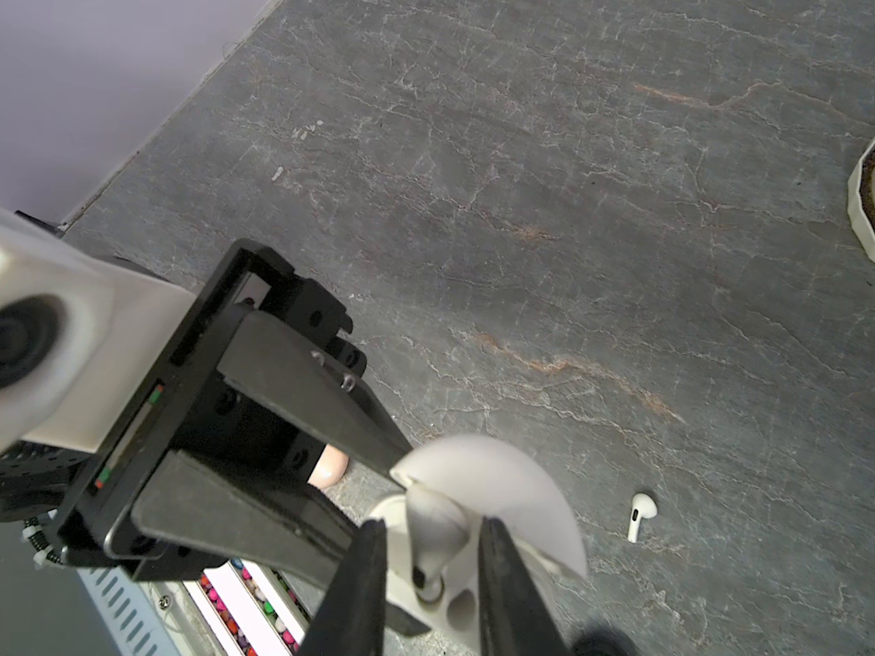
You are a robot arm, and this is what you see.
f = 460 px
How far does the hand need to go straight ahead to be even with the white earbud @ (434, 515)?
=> 0.5 cm
